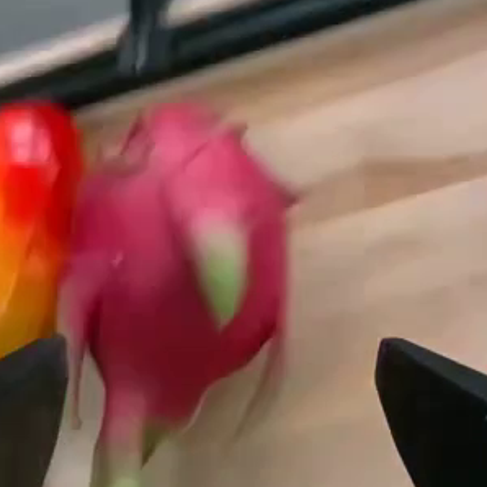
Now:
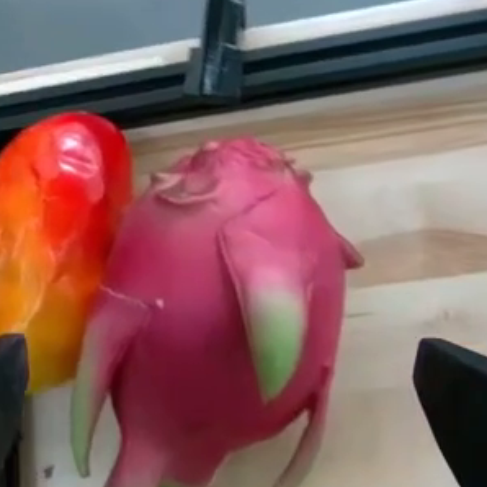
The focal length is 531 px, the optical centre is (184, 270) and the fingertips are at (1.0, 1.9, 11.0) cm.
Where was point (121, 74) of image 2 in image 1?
[59, 61]
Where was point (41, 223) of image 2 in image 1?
[4, 211]
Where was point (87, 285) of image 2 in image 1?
[54, 259]
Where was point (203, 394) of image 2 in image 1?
[168, 336]
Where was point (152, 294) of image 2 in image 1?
[110, 256]
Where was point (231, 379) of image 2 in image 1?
[189, 318]
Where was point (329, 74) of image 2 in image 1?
[251, 34]
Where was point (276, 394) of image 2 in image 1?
[228, 321]
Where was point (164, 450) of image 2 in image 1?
[143, 393]
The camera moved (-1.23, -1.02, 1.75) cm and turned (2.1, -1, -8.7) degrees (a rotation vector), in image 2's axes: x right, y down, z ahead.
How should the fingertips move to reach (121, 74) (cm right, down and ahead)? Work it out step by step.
Match in image 1: (59, 61)
Lens distortion: small
With the camera's turn undone = (59, 61) rotated by (-2.1, 1, 8.7) degrees = (101, 68)
Disparity in x = 101 - 121 = -20 px
Pixels from centre = 101 - 184 = -83 px
Depth = (focal length * move right - pixels from centre * move ahead) / disparity = (531 * (-1.23) - (-83) * 1.75) / (-20) = (-653.13 - (-145.25)) / (-20) = -507.88 / (-20) = 25.4 cm
Right of the camera = (x - centre x) * depth / focal length = (121 - 184) * 25.4 / 531 = -3.0 cm
Down from the camera = (y - centre y) * depth / focal length = (74 - 270) * 25.4 / 531 = -9.4 cm
From the fingertips = (right, down, depth) - fingertips = (-3.0, -9.4, 25.4) - (1.0, 1.9, 11.0) = (-4.0, -11.3, 14.4) cm
If I closed now, would that point be between the fingertips? no
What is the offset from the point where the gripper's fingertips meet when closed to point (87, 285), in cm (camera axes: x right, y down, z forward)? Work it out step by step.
Match in image 1: (54, 259)
Lens distortion: small
With the camera's turn undone = (54, 259) rotated by (-2.1, 1, 8.7) degrees = (66, 260)
Disparity in y = 260 - 285 = -25 px
Pixels from centre = 260 - 270 = -10 px
Depth = (focal length * move down - pixels from centre * move ahead) / disparity = (531 * (-1.02) - (-10) * 1.75) / (-25) = (-541.62 - (-17.5)) / (-25) = -524.12 / (-25) = 21.0 cm
Right of the camera = (x - centre x) * depth / focal length = (87 - 184) * 21.0 / 531 = -3.8 cm
Down from the camera = (y - centre y) * depth / focal length = (285 - 270) * 21.0 / 531 = 0.6 cm
From the fingertips = (right, down, depth) - fingertips = (-3.8, 0.6, 21.0) - (1.0, 1.9, 11.0) = (-4.8, -1.3, 10.0) cm
If I closed now, would that point be between the fingertips? no
